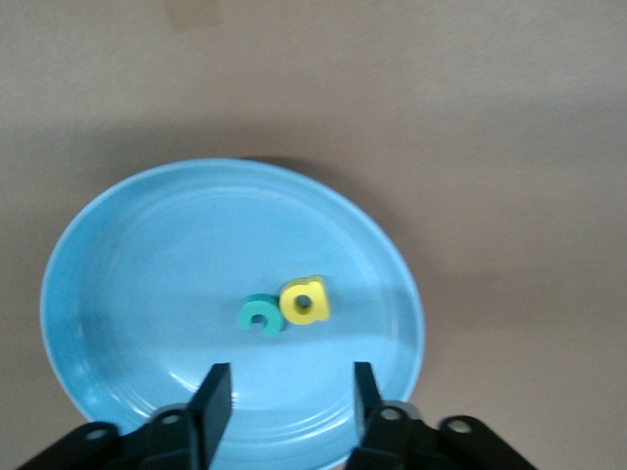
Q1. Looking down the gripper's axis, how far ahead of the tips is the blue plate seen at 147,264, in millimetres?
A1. The blue plate seen at 147,264 is 44 mm ahead.

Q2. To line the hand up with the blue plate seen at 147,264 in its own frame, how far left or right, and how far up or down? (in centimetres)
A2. The in-plane displacement from the gripper axis to the blue plate seen at 147,264 amounts to 8.1 cm to the left and 4.5 cm up.

